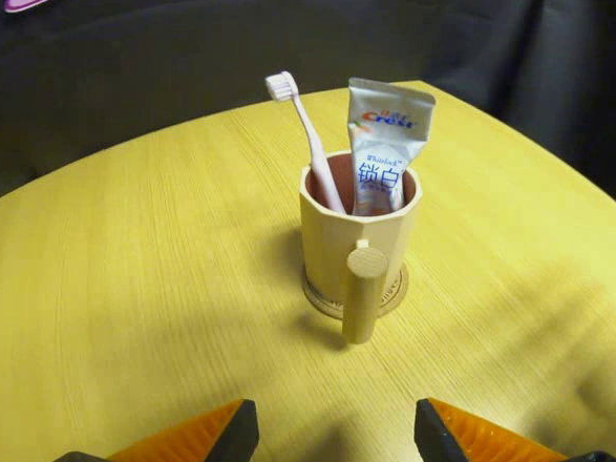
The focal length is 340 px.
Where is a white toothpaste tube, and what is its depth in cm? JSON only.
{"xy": [387, 107], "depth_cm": 17.5}
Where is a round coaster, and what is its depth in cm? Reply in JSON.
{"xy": [393, 296], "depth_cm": 26.7}
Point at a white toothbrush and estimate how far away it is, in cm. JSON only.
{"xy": [280, 81], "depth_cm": 17.9}
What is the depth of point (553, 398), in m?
0.204
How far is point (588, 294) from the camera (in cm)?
26.8
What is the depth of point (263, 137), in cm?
43.0
